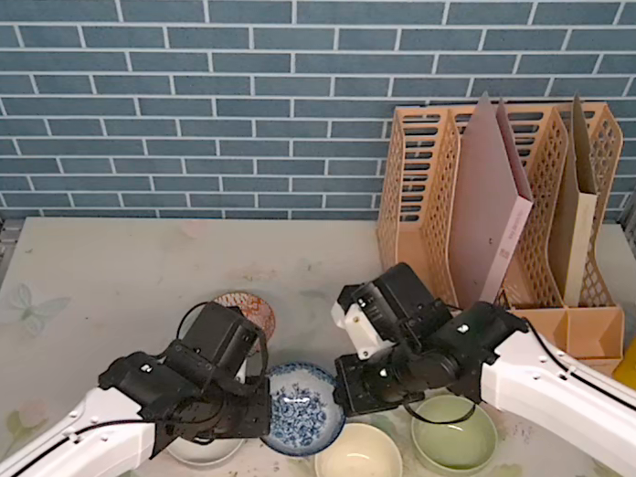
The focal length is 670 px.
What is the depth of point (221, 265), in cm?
118.1
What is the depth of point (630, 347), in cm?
100.0
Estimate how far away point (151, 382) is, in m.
0.583
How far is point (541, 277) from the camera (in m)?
1.084
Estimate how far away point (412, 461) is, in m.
0.940
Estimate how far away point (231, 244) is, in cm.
121.5
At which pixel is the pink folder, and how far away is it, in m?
(490, 188), 1.000 m
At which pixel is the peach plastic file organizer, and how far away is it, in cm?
(418, 193), 114.6 cm
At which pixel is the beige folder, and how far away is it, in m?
(574, 224), 0.896 m
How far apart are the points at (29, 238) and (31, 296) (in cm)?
14.5
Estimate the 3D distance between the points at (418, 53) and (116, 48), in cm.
44.9
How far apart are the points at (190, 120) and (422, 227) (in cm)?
44.8
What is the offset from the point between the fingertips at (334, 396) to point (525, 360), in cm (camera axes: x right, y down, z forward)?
14.0, -7.6, -27.3
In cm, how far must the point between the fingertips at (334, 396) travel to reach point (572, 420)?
35.2
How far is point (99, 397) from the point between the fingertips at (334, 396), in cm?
35.5
